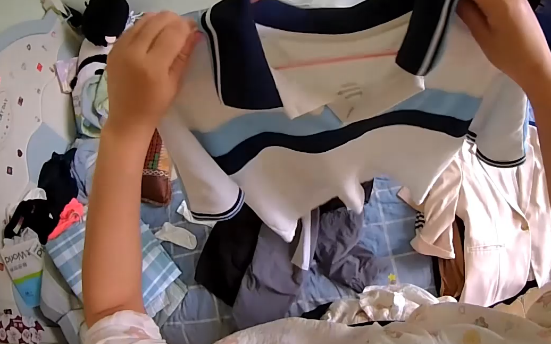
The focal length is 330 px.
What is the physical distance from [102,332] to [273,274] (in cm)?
69.2

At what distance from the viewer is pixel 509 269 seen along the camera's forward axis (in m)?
0.781

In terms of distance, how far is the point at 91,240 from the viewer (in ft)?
0.991

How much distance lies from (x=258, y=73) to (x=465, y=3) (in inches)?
7.69

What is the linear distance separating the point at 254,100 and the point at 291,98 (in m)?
0.037

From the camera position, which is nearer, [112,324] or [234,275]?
[112,324]

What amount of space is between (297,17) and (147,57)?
0.160 metres

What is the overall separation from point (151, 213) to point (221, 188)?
827mm

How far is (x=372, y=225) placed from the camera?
984mm

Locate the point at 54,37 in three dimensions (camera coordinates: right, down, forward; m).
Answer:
(-1.192, -0.673, 1.315)

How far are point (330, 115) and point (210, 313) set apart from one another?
827mm

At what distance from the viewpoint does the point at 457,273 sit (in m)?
0.824

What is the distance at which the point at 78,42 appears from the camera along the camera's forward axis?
138.1 centimetres

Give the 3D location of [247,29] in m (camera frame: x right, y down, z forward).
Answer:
(-0.026, -0.116, 0.251)

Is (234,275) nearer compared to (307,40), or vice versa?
(307,40)

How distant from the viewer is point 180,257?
106.8 centimetres

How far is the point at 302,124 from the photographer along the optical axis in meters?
0.405

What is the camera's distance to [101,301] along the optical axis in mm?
295

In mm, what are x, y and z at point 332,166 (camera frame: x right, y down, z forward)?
(172, -17, 990)

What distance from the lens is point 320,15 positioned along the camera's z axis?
1.041ft
